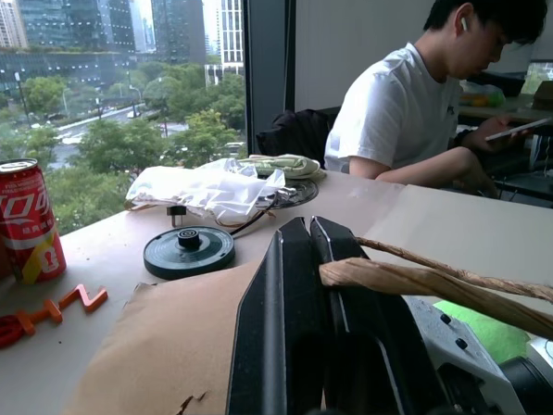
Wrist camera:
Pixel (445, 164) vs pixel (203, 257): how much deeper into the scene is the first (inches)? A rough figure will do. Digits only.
17
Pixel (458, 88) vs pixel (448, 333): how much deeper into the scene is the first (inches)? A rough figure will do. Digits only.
32
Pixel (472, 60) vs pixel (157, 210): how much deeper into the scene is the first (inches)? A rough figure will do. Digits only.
12
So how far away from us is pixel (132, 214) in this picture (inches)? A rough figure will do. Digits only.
21
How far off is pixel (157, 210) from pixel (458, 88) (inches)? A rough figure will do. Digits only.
33
